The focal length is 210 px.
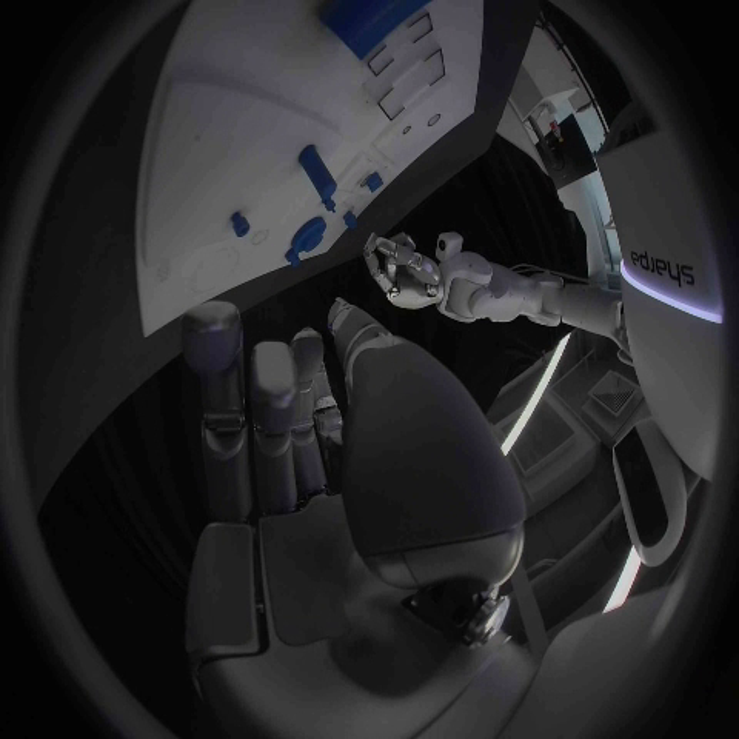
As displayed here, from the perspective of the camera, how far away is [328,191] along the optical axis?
14.0 centimetres

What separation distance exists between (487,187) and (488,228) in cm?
21.8

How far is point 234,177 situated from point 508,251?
1.415 meters

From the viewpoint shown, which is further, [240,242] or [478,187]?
[478,187]

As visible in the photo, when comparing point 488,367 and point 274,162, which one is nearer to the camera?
point 274,162

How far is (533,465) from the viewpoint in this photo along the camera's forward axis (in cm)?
177.1

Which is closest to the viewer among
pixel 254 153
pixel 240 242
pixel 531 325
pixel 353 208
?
pixel 254 153

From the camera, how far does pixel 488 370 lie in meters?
1.196

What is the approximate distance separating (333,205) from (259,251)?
0.369 ft

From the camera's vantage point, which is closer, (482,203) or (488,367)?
(482,203)

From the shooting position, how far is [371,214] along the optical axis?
0.459 meters

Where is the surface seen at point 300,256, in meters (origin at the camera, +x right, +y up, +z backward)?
(-0.125, 0.180, -0.380)

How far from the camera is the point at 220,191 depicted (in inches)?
4.06

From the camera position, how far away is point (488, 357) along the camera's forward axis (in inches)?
45.97

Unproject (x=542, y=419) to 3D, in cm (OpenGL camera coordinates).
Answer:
(217.9, -49.2, -193.9)

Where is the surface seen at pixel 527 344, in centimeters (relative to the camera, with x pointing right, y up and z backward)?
(111.6, 13.6, -115.2)

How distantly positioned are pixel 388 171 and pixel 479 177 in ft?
3.450

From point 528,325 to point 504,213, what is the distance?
1.974ft

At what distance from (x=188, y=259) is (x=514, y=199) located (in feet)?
5.070

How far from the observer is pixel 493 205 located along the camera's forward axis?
3.130 ft

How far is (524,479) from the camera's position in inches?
70.65

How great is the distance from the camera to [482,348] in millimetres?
1145

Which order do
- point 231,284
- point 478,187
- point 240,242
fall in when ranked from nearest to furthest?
point 240,242
point 231,284
point 478,187
